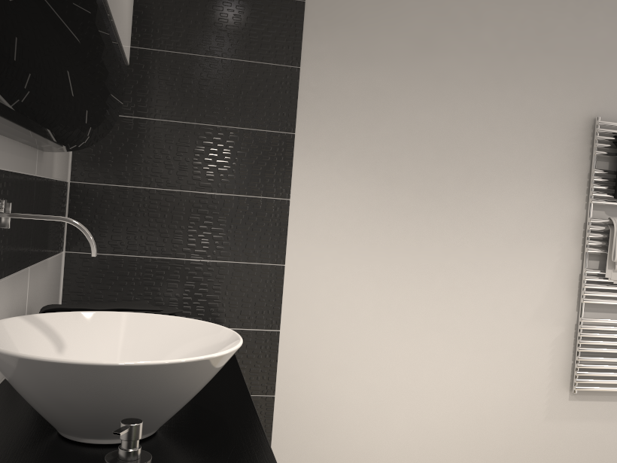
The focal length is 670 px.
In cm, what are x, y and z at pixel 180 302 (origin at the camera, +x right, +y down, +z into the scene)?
(-53, 29, 276)

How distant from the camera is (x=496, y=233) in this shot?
303 centimetres

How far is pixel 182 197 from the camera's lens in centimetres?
274

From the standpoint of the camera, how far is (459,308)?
301 cm

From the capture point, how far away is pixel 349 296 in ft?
9.52

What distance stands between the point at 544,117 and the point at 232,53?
1.44 meters

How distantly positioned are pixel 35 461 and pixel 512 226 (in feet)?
7.66

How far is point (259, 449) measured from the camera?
1424 mm

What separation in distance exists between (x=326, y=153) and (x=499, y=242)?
89 centimetres

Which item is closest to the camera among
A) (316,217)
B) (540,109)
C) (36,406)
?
(36,406)

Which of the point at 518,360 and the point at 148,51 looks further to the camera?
the point at 518,360

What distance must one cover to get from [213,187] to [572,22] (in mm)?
1814

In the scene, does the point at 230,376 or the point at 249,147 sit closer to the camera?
the point at 230,376

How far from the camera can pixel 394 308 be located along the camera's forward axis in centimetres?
295

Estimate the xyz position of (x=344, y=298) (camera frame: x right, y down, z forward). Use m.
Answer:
(0.16, 0.29, 2.90)

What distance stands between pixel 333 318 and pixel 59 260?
3.76 feet

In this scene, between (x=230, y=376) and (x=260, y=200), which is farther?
(x=260, y=200)

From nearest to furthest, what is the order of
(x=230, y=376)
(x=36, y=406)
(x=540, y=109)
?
1. (x=36, y=406)
2. (x=230, y=376)
3. (x=540, y=109)

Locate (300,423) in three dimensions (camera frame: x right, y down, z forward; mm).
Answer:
(-34, 828, 2885)

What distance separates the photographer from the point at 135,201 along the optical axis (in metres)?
2.71

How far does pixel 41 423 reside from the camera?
1.48 metres

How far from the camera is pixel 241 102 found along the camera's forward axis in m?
2.77

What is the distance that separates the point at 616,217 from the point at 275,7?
1852 millimetres
